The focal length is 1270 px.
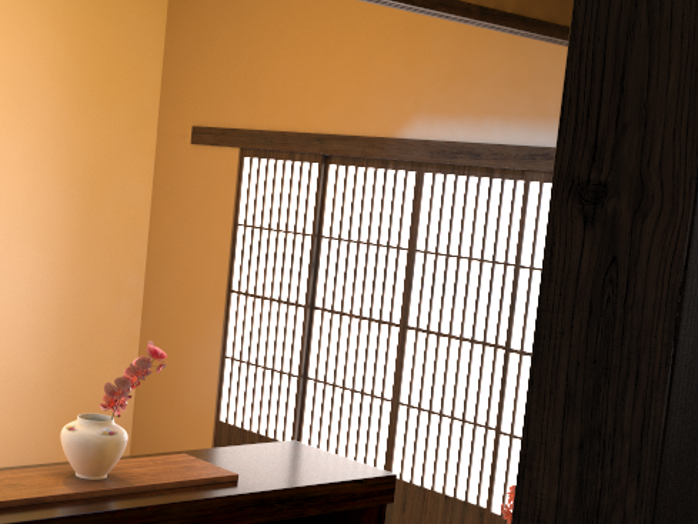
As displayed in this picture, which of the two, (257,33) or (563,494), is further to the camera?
(257,33)

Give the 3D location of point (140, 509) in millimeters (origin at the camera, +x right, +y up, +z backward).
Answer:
(-557, -661, -3335)

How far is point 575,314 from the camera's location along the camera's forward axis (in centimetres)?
83

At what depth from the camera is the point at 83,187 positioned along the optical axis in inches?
289

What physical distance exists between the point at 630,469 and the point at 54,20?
6.72 metres

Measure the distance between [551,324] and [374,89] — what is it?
221 inches

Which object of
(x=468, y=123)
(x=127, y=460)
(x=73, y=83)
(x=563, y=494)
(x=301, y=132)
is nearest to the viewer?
(x=563, y=494)

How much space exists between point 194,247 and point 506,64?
2388 mm

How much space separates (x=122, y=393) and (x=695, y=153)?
9.56 feet

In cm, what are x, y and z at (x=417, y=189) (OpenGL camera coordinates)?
(33, 35, -623)

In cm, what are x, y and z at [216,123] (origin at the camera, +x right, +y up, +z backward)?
(-77, 80, -727)

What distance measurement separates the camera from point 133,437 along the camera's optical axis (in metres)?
7.78

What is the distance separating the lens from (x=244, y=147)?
23.2ft

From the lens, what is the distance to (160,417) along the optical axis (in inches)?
299

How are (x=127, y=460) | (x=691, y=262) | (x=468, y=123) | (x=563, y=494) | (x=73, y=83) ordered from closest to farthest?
(x=691, y=262)
(x=563, y=494)
(x=127, y=460)
(x=468, y=123)
(x=73, y=83)

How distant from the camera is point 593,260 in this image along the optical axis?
83 cm

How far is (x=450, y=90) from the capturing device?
6.04 m

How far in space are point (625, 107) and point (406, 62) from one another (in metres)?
5.50

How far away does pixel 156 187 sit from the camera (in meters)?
7.67

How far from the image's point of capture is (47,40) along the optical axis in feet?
23.2

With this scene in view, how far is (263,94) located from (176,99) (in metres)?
0.79

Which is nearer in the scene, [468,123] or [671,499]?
[671,499]
